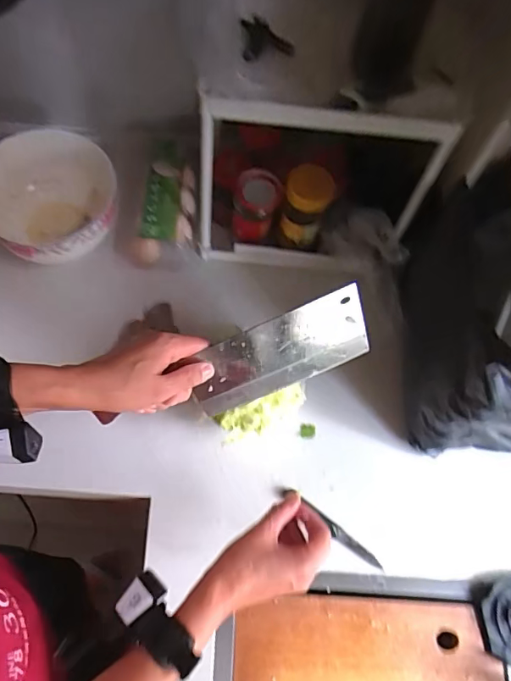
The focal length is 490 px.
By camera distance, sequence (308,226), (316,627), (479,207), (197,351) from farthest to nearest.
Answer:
(308,226) → (479,207) → (316,627) → (197,351)

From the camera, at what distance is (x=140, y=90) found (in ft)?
2.707

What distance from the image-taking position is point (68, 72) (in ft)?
2.640

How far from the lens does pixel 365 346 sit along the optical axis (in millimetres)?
517

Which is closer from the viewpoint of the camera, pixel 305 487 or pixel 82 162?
pixel 305 487

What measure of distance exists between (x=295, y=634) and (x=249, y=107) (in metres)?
0.626

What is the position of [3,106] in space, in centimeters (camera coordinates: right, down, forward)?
(-41.0, -36.2, 85.0)

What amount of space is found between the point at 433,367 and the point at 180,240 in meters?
0.409

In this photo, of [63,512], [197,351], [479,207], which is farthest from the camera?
[63,512]

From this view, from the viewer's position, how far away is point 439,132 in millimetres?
624

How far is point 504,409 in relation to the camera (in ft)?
1.858

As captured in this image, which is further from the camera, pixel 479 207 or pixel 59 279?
pixel 59 279

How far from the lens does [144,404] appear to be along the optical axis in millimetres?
436

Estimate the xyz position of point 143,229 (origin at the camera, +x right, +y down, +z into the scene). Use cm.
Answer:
(-17.0, -15.3, 76.2)

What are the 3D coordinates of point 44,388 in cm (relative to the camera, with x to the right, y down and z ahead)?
(-18.2, 4.3, 40.4)

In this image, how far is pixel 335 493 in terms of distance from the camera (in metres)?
0.654

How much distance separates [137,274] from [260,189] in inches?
8.69

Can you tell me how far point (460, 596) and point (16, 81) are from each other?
991mm

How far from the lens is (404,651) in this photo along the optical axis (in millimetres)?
578

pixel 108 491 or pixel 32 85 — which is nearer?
pixel 108 491

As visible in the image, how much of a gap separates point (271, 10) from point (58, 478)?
25.34 inches

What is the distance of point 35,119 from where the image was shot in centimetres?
86.8

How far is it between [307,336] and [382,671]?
44.4 centimetres
